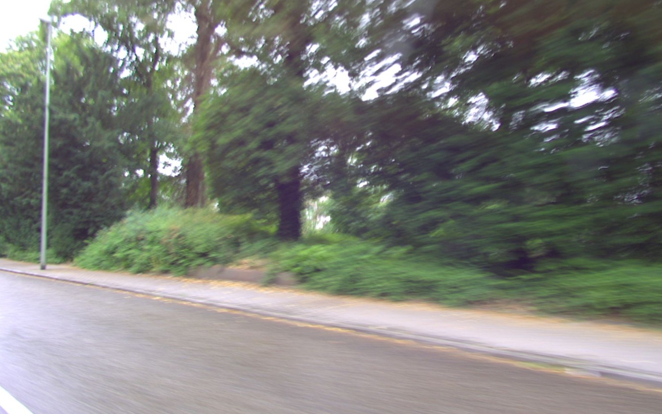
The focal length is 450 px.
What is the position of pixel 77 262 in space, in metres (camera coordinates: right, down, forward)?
(-11.20, 2.38, 19.68)

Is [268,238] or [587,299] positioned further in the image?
[268,238]

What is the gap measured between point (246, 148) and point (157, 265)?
6541mm

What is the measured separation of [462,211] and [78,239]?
2020cm

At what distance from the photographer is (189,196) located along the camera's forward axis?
26.4m

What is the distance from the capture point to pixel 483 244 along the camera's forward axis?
793cm

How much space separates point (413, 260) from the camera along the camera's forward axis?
1014 cm

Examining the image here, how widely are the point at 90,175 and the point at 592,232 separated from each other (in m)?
20.5

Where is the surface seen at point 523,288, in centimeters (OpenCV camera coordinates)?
(336, 138, 775)

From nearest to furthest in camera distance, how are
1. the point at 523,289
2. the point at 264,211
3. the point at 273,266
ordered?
the point at 523,289
the point at 273,266
the point at 264,211

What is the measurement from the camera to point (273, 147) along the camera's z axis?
44.7 feet

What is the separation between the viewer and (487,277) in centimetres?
811

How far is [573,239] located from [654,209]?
1122 millimetres

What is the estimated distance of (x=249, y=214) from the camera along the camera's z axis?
13.2 m

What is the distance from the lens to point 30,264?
23818 mm

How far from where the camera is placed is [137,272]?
16.0 m

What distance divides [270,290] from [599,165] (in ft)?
25.1

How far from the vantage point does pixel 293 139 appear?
12206 millimetres

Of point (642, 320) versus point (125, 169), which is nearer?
point (642, 320)

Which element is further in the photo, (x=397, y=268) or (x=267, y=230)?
(x=267, y=230)

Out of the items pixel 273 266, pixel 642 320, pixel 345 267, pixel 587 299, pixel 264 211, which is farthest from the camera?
pixel 264 211

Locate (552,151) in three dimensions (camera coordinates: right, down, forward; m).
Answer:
(3.35, -0.82, 6.82)

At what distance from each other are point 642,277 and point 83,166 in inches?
846
